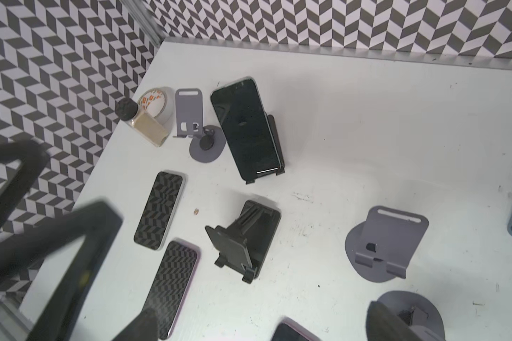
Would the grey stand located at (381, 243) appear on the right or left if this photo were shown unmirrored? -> right
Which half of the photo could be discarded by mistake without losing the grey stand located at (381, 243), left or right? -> left
